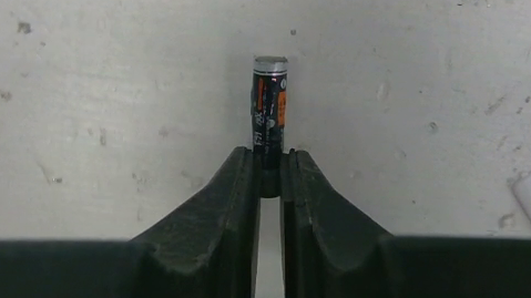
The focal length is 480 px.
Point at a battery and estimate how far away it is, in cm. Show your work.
Location: (267, 93)
Edge pixels: (266, 170), (270, 57)
Span in the image = sqrt((270 - 266)^2 + (170 - 57)^2) = 113 px
True span ≈ 3.3 cm
Depth = focal length * true span / span in the image = 480 * 3.3 / 113 = 14.0 cm
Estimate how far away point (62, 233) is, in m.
0.162
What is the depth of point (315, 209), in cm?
9.3
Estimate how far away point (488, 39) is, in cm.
15.3
